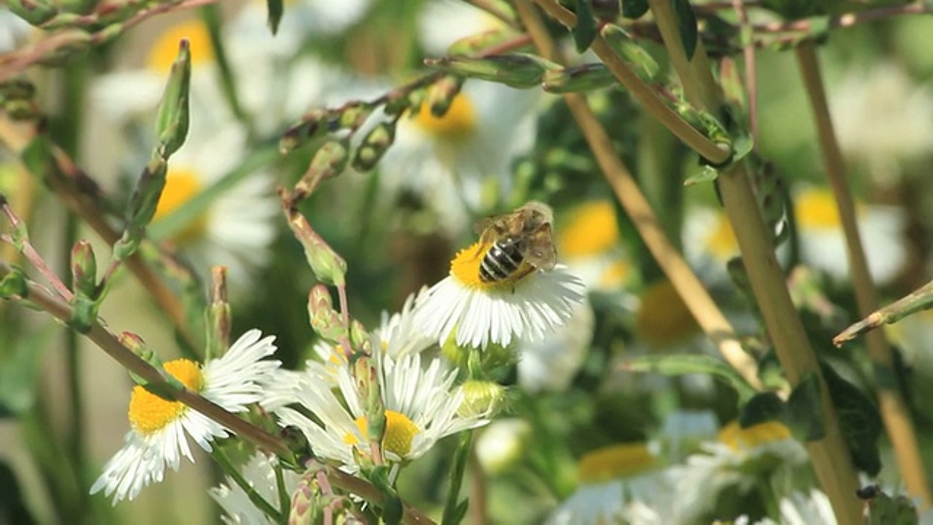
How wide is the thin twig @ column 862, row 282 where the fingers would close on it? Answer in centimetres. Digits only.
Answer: 0.2
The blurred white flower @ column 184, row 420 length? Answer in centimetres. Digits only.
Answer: 2.4
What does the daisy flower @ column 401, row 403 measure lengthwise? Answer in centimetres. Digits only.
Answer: 2.0
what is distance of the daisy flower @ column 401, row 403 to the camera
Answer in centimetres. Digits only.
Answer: 24.3
